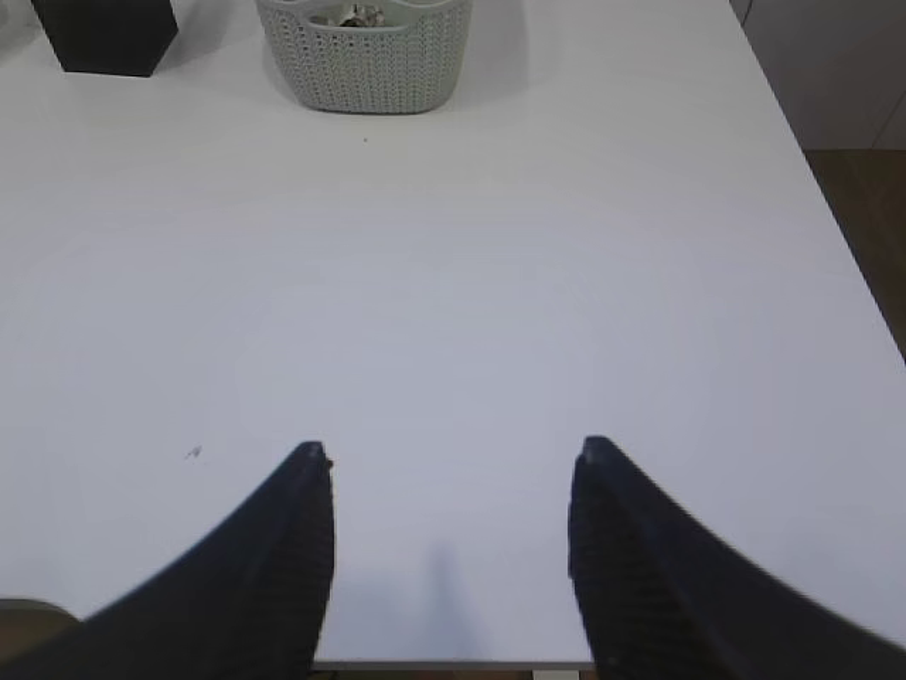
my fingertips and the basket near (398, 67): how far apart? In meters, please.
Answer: Around 0.419 m
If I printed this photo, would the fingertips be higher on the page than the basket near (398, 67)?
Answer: No
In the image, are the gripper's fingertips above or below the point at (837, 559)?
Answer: Above
